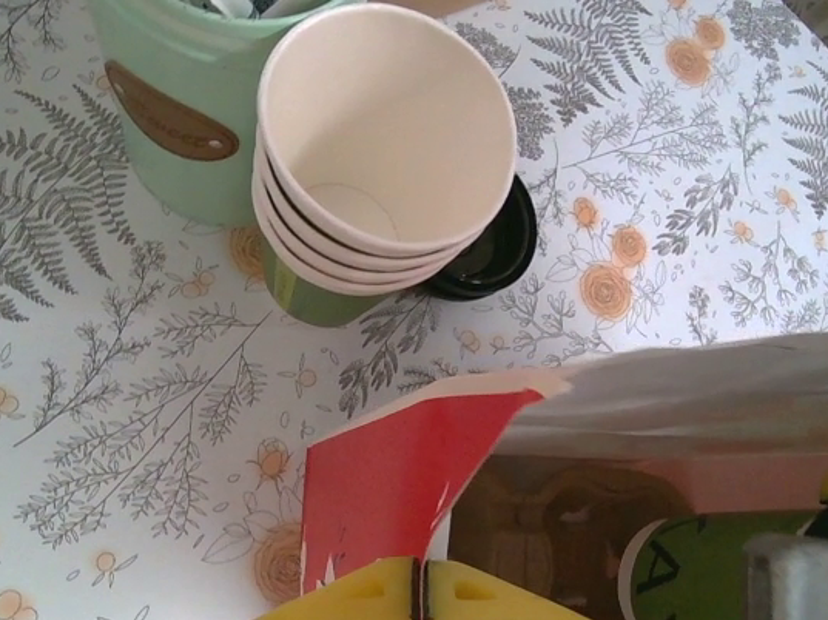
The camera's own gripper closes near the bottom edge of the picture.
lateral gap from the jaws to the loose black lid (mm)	right by 56
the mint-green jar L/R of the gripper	left
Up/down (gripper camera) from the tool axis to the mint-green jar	up
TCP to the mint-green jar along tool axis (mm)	178
